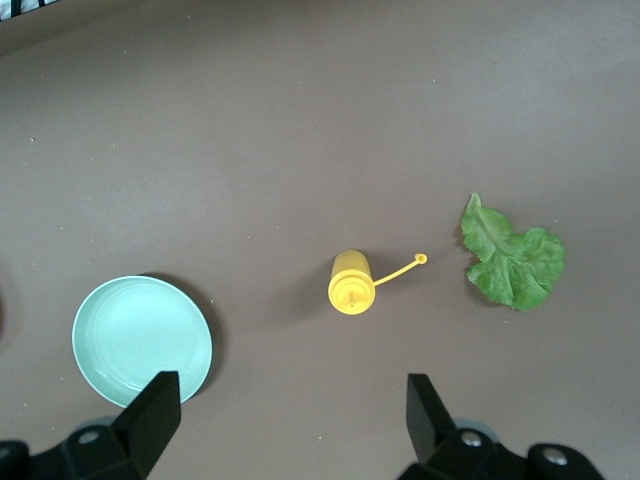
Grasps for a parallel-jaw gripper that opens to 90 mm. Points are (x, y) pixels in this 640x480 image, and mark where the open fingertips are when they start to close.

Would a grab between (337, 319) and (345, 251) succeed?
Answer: Yes

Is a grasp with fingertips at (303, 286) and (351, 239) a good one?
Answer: No

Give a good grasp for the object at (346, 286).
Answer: [[320, 289], [382, 284]]

